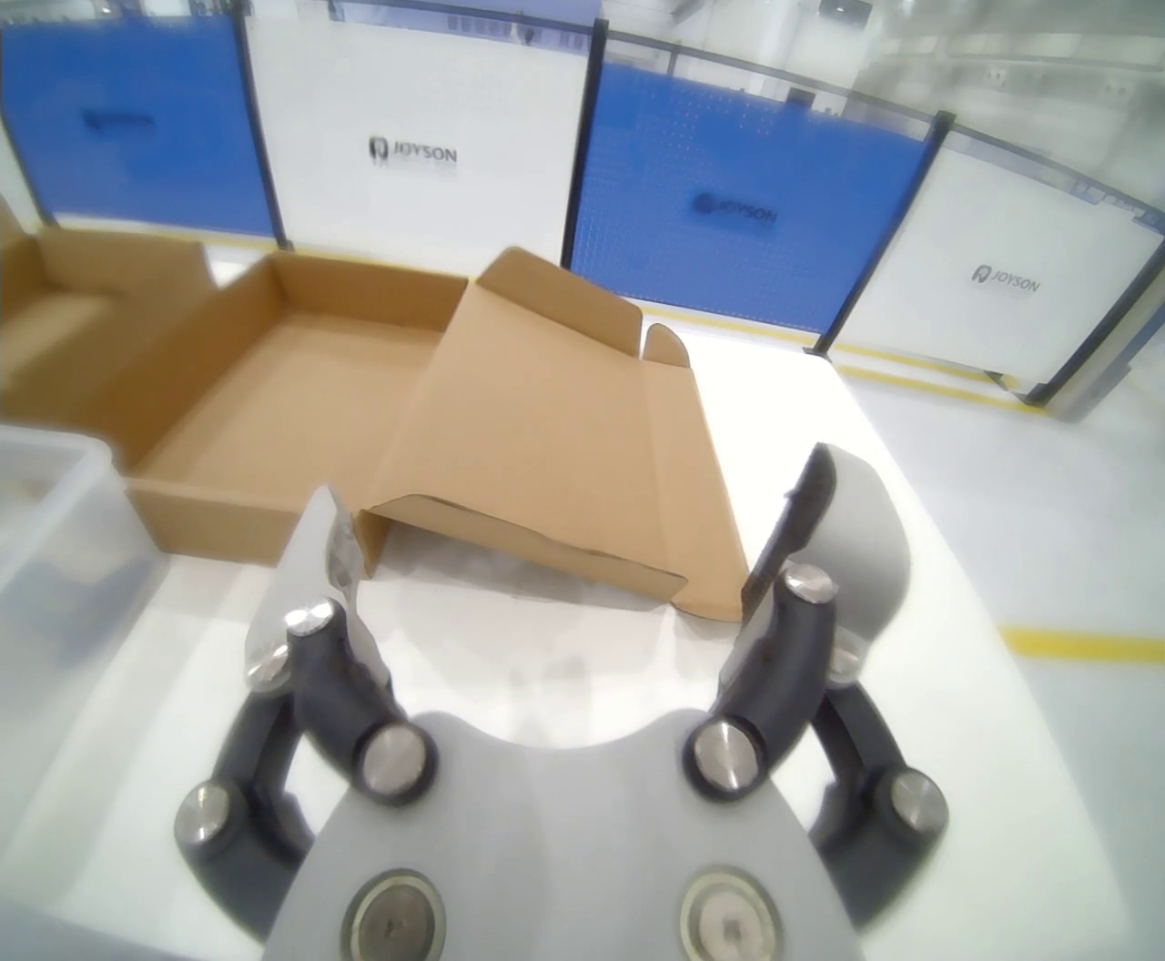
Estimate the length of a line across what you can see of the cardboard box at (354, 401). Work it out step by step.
Real span ~ 48.5 cm
Endpoints: (119, 373), (711, 445)
Apparent span = sqrt((711 - 119)**2 + (445 - 373)**2) = 596 px
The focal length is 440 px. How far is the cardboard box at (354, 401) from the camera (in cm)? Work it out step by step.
Distance from the camera = focal length * real span / apparent span = 440 * 48.5 / 596 = 35.8 cm
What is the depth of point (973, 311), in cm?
230.4
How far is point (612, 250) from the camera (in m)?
2.188
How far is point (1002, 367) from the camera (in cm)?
253.2
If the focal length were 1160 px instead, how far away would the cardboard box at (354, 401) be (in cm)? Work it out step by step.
Distance from the camera = focal length * real span / apparent span = 1160 * 48.5 / 596 = 94.4 cm
